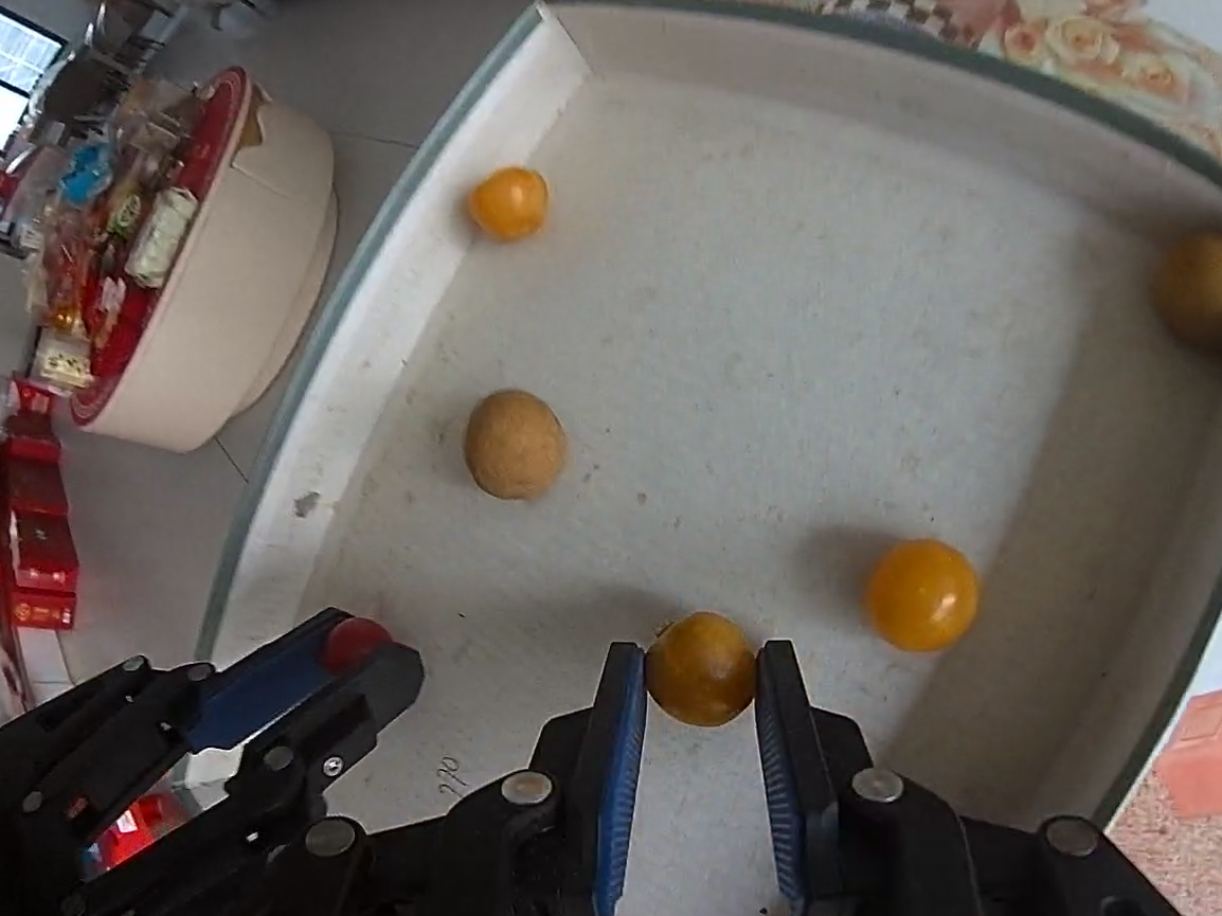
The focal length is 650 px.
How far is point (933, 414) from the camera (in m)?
0.129
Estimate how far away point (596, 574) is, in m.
0.148
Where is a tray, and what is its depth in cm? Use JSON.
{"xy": [826, 301], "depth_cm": 14.0}
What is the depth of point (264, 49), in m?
1.494
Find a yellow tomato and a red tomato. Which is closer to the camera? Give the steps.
Yellow tomato: at (920, 597), depth ≈ 10.9 cm
Red tomato: at (355, 635), depth ≈ 15.1 cm
Comparison: 10.9 < 15.1
Closer to the camera: yellow tomato
